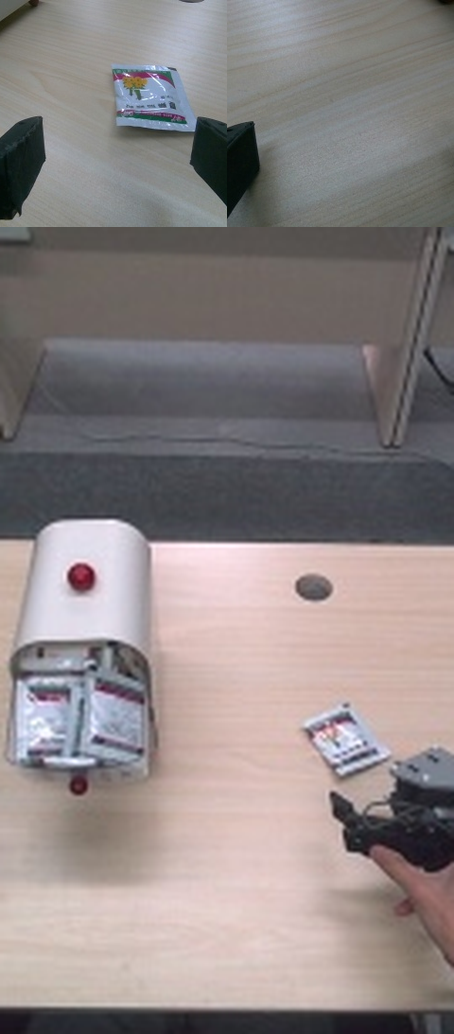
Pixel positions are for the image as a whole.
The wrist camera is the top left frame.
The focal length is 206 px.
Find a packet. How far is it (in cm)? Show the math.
Position in the image: (150, 98)
Edge pixels: (116, 97), (186, 99)
Size in pixels = sqrt((186 - 116)^2 + (99 - 97)^2) = 70 px
Real size: about 6.6 cm
Depth = focal length * real size / size in pixels = 206 * 6.6 / 70 = 19.4 cm
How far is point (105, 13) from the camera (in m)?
0.292
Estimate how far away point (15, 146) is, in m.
0.069
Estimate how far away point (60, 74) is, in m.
0.217
